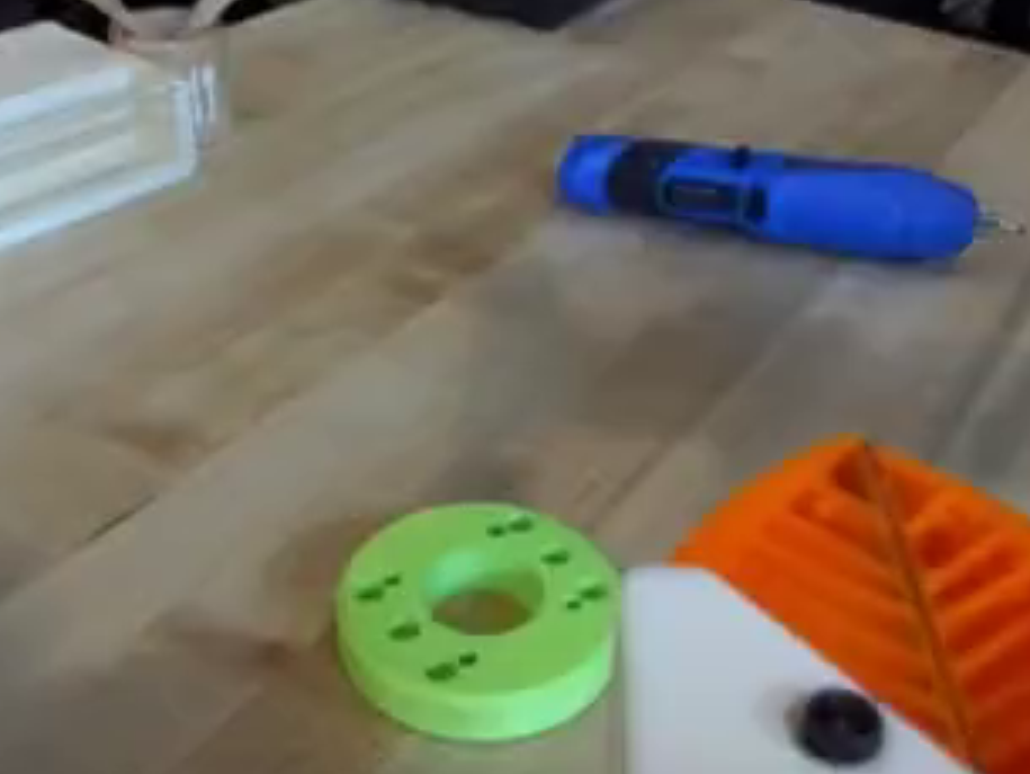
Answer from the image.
Q: Checking: how far is the blue screwdriver from my camera right now, in cm?
A: 60.3 centimeters
Q: How far does the camera sit from the lime-green disc at pixel (481, 589), in cm?
A: 40.5 centimeters
Q: In this image, is the blue screwdriver narrower than 2 centimeters? True or false?
A: false
Q: The blue screwdriver — real length, in cm?
A: 25.2 centimeters
